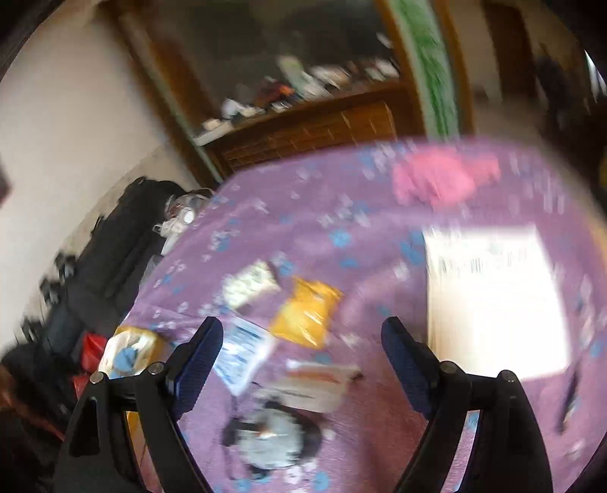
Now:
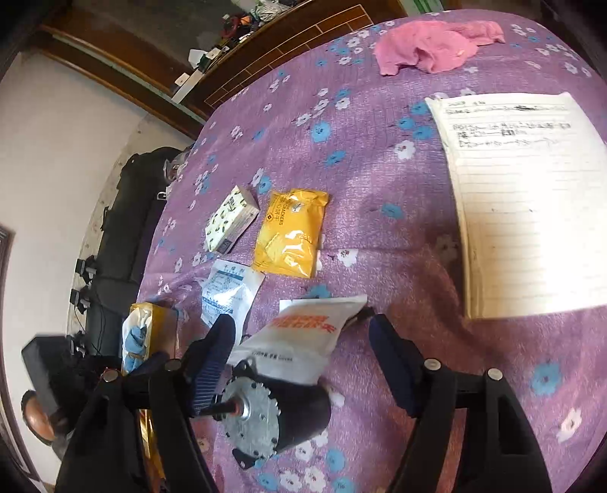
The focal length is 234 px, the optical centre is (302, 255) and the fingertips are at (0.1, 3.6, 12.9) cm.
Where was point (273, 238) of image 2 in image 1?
[296, 314]
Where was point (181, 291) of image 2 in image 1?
[184, 331]
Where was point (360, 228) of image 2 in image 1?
[361, 321]
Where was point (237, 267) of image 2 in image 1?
[256, 328]
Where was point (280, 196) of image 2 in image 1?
[304, 284]
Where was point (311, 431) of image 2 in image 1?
[302, 458]
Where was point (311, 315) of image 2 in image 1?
[322, 372]
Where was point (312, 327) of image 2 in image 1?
[325, 379]
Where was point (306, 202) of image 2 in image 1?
[324, 294]
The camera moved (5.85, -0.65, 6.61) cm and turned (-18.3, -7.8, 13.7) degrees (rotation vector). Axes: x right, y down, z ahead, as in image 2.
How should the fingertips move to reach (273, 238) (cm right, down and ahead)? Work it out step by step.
Same point in image 1: (296, 314)
Lens distortion: small
With the camera's turn undone = (296, 314) rotated by (18.3, 7.8, -13.7) degrees = (333, 235)
Shift in x = 333 - 273 = 60 px
Pixels from centre = 333 - 302 = 31 px
Depth = (focal length * move right - pixels from centre * move ahead) / shift = (234 * 5.85 - 31 * 6.61) / 60 = (1368.9 - 204.91) / 60 = 1163.99 / 60 = 19.4 cm
Right of the camera = (x - centre x) * depth / focal length = (273 - 302) * 19.4 / 234 = -2.4 cm
Down from the camera = (y - centre y) * depth / focal length = (238 - 255) * 19.4 / 234 = -1.4 cm
Offset = (right, down, depth) - fingertips = (-2.4, -1.4, 19.4) - (0.1, 3.6, 12.9) = (-2.5, -5.0, 6.5) cm
Between the fingers? no
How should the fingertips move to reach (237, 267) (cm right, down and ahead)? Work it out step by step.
Same point in image 1: (256, 328)
Lens distortion: small
With the camera's turn undone = (256, 328) rotated by (18.3, 7.8, -13.7) degrees = (299, 256)
Shift in x = 299 - 237 = 62 px
Pixels from centre = 299 - 302 = -3 px
Depth = (focal length * move right - pixels from centre * move ahead) / shift = (234 * 5.85 - (-3) * 6.61) / 62 = (1368.9 - (-19.83)) / 62 = 1388.73 / 62 = 22.4 cm
Right of the camera: about -6.4 cm
Down from the camera: about 1.2 cm
Offset = (right, down, depth) - fingertips = (-6.4, 1.2, 22.4) - (0.1, 3.6, 12.9) = (-6.5, -2.4, 9.5) cm
Between the fingers? no
